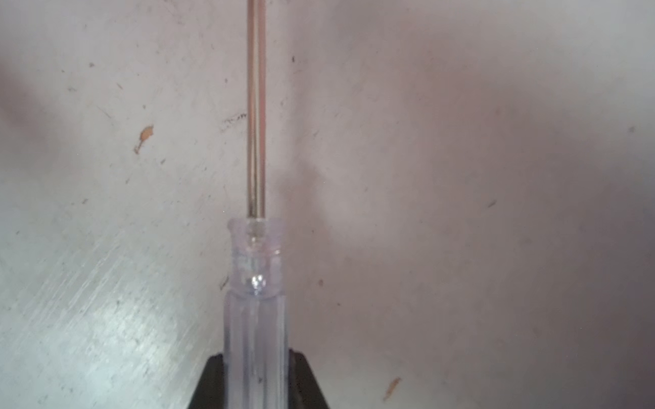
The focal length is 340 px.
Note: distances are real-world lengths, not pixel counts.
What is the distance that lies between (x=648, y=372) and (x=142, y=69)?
0.688ft

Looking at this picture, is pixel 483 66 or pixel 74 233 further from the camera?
pixel 483 66

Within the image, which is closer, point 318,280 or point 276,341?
point 276,341

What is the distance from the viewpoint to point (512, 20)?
141mm

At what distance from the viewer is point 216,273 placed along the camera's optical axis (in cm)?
11.7

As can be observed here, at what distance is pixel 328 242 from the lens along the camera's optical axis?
0.415ft

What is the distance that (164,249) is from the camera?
11.2 cm

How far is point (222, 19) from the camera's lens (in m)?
0.115

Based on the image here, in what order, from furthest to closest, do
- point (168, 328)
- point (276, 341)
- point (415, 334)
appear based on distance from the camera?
point (415, 334) → point (168, 328) → point (276, 341)

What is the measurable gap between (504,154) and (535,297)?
50mm

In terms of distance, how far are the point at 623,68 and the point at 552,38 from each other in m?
0.028

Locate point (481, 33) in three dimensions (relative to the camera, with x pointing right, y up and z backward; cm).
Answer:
(5.5, 6.0, -13.8)

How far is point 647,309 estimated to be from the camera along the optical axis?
15.5 centimetres

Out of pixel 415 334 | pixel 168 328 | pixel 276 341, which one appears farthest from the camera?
pixel 415 334

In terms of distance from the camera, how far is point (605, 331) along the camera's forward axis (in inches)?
5.96

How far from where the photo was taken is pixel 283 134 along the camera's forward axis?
12.2cm

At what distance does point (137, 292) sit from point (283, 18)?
4.23 inches

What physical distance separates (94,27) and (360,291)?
13.2 cm

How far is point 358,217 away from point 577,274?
8.2 centimetres

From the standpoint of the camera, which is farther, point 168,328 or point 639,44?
point 639,44

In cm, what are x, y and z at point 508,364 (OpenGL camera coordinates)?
(6.2, -5.3, -14.3)

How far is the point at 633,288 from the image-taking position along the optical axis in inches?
6.04

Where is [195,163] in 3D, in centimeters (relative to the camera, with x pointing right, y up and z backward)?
(-4.8, 1.4, -11.4)
